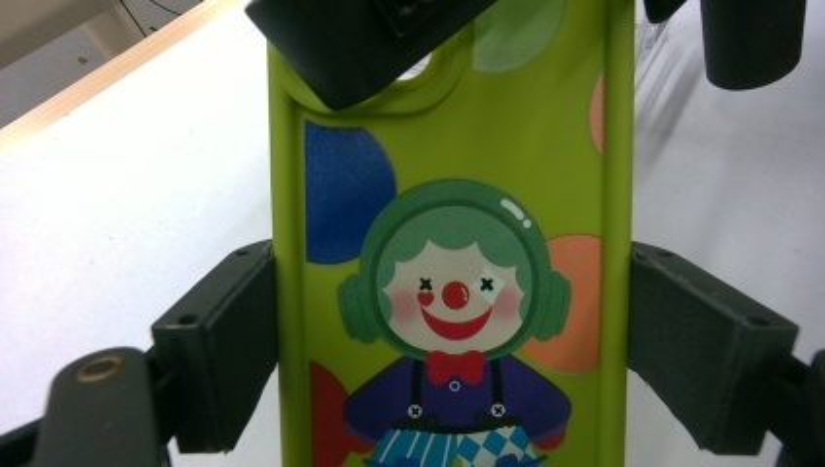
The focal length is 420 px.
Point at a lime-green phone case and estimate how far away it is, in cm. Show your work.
Pixel: (450, 187)
Edges: (275, 233), (629, 233)
Apparent span = 629 − 275 = 354 px
Actual span ≈ 6.8 cm
Depth = focal length × actual span / apparent span = 420 × 6.8 / 354 = 8.1 cm
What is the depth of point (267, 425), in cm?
16.8
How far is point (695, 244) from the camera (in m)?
0.18
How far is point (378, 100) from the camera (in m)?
0.08
